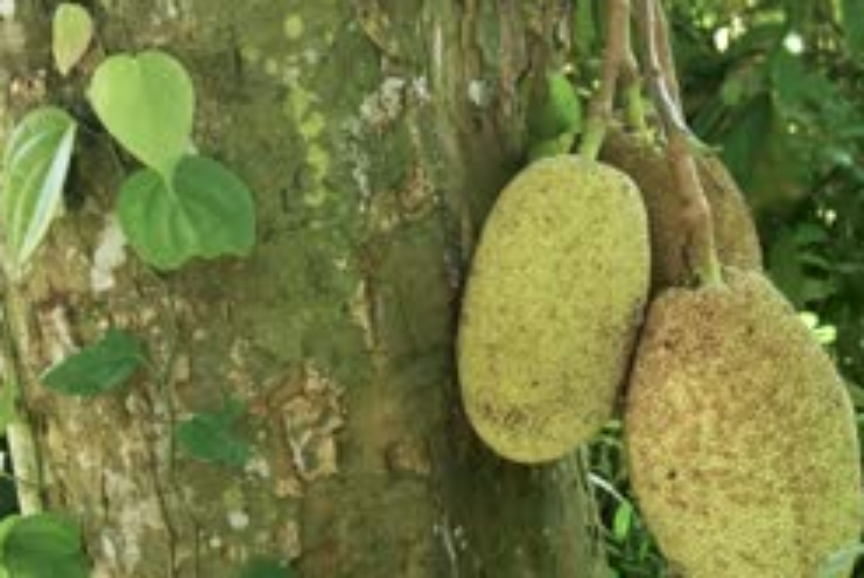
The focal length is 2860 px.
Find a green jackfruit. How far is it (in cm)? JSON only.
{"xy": [743, 450], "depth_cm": 283.8}
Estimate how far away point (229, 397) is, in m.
2.856
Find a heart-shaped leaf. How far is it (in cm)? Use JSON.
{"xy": [33, 176], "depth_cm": 273.5}
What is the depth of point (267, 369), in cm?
285.3
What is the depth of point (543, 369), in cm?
284.4
